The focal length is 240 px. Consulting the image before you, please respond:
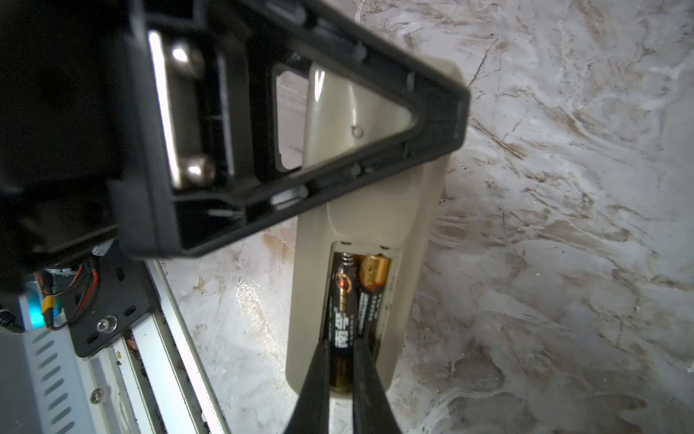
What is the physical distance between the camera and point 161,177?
2.03 inches

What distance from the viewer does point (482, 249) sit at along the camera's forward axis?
209 millimetres

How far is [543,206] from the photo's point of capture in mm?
215

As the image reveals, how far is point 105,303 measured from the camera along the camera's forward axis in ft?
0.703

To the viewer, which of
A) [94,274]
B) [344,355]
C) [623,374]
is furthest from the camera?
[94,274]

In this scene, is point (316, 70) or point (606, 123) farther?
point (606, 123)

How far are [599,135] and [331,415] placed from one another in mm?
331

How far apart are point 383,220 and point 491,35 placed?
1.022 ft

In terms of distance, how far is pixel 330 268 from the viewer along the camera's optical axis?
8.6 cm

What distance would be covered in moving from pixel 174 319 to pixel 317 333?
0.623 ft

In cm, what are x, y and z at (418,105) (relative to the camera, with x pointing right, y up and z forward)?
(2.0, 2.6, 6.3)

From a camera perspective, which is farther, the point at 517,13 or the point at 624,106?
the point at 517,13

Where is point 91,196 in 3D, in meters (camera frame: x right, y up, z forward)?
(-0.055, 0.004, 0.053)

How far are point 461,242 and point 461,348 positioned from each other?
3.09 inches

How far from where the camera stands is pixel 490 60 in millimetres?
263

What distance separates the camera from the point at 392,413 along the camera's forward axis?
62 millimetres

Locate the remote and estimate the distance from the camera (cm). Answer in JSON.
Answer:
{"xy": [409, 225], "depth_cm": 8.1}

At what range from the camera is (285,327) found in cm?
20.5
